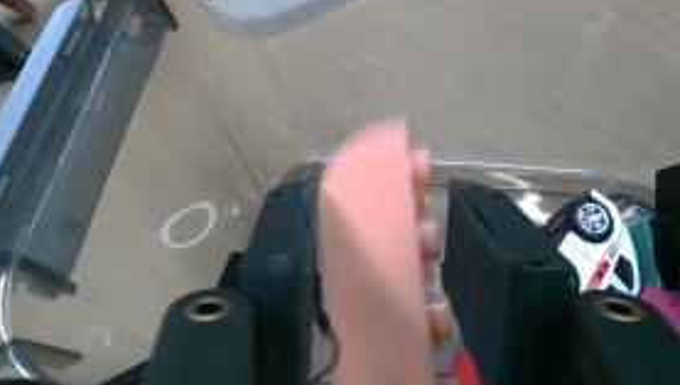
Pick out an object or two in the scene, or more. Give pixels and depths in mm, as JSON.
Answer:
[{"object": "white toy car", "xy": [600, 239], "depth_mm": 192}, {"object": "flat pink brick", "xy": [376, 290], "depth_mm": 89}]

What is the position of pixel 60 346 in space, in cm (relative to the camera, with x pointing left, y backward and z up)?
(6.7, -12.6, -3.7)

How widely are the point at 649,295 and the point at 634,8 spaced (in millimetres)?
101

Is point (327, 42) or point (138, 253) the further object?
point (327, 42)

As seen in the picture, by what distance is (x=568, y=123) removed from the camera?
0.240 metres

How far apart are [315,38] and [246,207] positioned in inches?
3.43

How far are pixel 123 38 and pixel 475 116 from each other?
154 millimetres

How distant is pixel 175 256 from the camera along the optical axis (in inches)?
7.62

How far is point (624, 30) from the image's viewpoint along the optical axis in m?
0.190

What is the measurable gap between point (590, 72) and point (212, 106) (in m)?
0.151

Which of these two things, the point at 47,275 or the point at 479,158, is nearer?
the point at 47,275

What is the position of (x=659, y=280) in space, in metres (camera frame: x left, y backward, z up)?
(-0.117, -0.196, -0.032)

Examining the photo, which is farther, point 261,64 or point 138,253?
point 261,64

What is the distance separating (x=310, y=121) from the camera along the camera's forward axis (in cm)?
26.4

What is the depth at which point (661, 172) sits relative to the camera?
205mm

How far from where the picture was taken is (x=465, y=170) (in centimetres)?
26.4

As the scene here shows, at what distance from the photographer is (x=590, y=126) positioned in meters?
0.238

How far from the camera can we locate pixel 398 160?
0.096 meters
